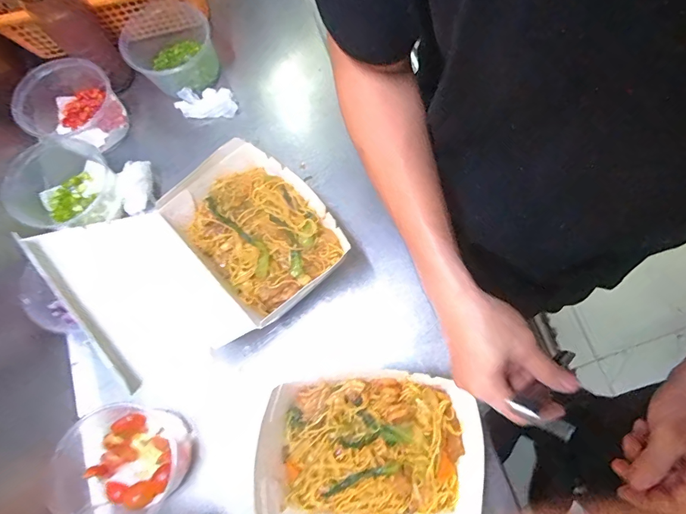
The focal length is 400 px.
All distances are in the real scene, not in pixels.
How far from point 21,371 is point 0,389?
0.026 m

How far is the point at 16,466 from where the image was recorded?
48.9cm

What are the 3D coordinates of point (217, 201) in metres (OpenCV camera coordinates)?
(-0.145, -0.065, 0.485)

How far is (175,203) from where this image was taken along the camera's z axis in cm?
48.5

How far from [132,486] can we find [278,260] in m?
0.280

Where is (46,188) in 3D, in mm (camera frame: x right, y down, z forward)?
(-380, -89, 557)

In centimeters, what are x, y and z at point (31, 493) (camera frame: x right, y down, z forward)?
(-34.6, 26.6, 48.3)

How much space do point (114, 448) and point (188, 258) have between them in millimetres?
220

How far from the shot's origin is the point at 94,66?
56.8 centimetres

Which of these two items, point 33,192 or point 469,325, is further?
point 33,192

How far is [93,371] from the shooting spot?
482 millimetres

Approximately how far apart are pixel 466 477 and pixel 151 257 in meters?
0.411

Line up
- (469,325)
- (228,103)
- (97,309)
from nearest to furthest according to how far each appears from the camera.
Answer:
(469,325) < (97,309) < (228,103)

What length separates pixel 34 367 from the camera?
530 mm

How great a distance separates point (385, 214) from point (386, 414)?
252mm

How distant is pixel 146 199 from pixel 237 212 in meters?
0.135

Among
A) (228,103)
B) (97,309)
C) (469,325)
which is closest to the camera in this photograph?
(469,325)

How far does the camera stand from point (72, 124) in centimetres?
59.4

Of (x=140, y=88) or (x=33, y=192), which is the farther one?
(x=140, y=88)

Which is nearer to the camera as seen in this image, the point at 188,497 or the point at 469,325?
the point at 469,325

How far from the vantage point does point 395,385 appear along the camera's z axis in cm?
42.4

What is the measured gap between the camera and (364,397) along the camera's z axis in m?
0.426

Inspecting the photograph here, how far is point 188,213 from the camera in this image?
0.501 metres
